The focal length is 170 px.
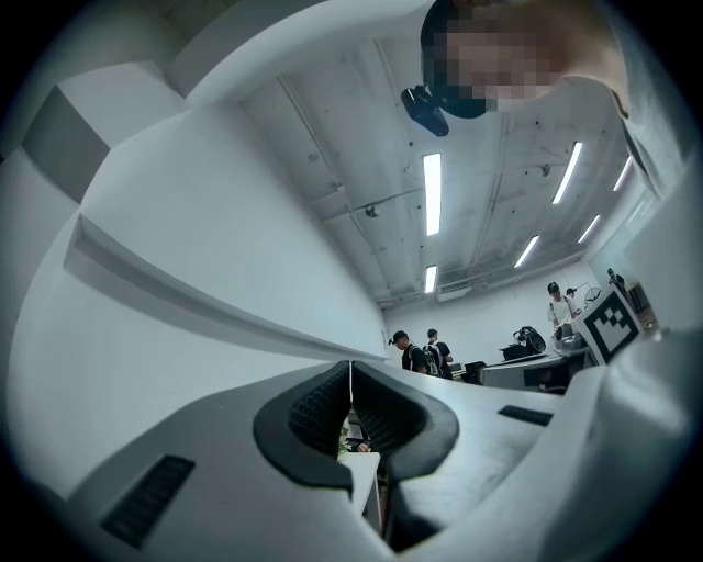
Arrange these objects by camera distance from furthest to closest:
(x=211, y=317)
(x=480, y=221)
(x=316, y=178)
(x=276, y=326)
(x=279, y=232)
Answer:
(x=480, y=221) → (x=316, y=178) → (x=279, y=232) → (x=276, y=326) → (x=211, y=317)

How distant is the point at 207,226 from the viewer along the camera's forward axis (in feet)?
2.105

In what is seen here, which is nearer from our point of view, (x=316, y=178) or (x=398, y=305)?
(x=316, y=178)

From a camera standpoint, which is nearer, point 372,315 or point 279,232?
point 279,232

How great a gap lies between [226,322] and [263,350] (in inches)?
12.41

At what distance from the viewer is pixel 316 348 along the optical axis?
5.163 ft

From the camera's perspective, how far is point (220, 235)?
71.5 cm

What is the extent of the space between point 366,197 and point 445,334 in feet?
14.154

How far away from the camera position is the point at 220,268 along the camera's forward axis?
0.683 meters

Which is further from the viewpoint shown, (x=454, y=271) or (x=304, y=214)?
(x=454, y=271)

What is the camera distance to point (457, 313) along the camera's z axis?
447.7 centimetres

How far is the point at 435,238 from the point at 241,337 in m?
3.641

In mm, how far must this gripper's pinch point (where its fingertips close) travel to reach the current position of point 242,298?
874

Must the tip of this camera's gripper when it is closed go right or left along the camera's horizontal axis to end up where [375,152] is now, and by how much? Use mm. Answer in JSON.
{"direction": "right", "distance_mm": 288}

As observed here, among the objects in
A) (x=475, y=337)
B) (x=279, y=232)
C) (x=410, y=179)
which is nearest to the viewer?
(x=279, y=232)

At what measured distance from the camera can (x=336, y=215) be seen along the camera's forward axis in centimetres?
216.5

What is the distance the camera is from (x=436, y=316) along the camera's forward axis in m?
4.664

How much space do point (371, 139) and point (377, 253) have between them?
80.31 inches

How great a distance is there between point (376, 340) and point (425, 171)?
3089mm

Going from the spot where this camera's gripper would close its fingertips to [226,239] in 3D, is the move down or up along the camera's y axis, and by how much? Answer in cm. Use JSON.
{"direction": "up", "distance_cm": 27.5}

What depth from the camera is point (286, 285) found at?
1.161m

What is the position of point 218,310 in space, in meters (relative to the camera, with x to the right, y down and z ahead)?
(-0.701, 0.153, 0.737)

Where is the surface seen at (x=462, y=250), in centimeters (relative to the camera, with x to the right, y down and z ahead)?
(278.8, -75.6, 363.5)

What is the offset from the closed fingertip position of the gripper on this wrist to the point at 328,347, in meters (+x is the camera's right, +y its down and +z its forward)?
(-0.253, 0.701, 1.691)

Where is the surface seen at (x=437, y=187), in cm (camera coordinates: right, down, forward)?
(99.4, -107.7, 162.2)

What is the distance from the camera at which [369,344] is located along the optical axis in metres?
2.814

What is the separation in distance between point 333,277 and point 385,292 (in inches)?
100.06
